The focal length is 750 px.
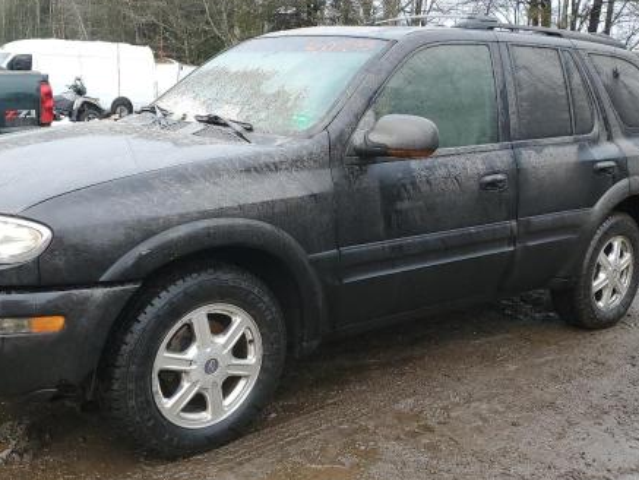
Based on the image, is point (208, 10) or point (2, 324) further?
point (208, 10)

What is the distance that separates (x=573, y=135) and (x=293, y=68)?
170 centimetres

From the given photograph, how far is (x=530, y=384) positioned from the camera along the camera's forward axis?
3978 millimetres

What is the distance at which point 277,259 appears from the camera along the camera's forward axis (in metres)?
3.09

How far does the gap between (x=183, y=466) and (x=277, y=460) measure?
38 centimetres

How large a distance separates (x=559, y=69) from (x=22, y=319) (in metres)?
3.23

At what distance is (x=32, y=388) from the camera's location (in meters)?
2.60

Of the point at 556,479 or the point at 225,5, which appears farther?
the point at 225,5

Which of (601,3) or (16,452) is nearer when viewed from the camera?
(16,452)

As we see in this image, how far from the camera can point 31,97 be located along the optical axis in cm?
700

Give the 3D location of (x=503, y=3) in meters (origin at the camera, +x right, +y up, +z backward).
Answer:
(4.89, 6.27, -20.17)

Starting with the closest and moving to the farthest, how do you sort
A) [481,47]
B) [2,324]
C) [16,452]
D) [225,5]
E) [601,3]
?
[2,324]
[16,452]
[481,47]
[601,3]
[225,5]

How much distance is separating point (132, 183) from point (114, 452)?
1.12m

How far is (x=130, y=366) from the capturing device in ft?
8.94

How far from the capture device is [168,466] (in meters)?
2.95

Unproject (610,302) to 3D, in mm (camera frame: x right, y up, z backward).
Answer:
(1836, -393, -4817)

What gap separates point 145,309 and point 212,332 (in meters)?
0.35

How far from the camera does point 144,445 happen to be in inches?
113

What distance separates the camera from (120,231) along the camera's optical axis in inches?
103

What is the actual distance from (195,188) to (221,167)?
0.56ft

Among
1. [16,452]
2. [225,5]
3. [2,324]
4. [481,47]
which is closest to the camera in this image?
[2,324]

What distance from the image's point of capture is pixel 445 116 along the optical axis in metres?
3.73

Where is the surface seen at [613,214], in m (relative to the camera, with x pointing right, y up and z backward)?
(1.79, 0.16, -4.65)
